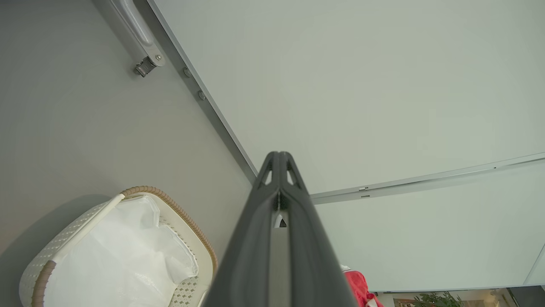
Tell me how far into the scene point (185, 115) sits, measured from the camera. I'd say 0.701 metres.
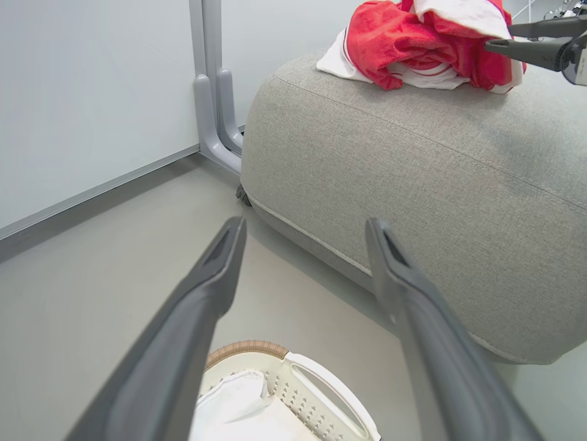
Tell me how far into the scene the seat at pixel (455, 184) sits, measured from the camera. I'd say 0.328 metres.
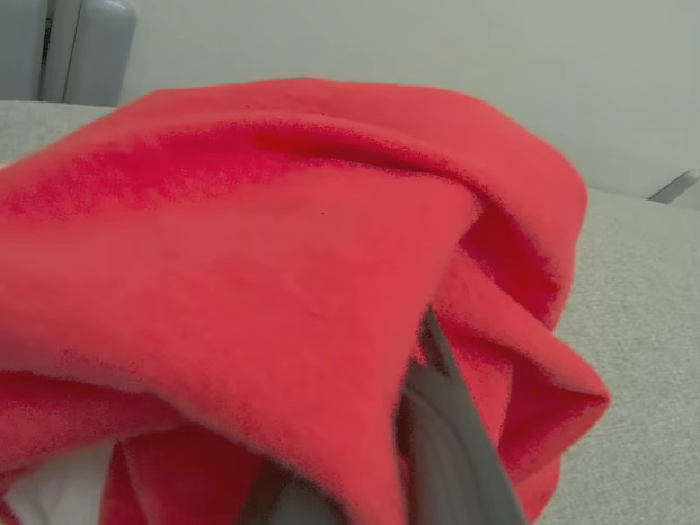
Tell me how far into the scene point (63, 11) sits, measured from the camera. I'd say 0.441 metres.
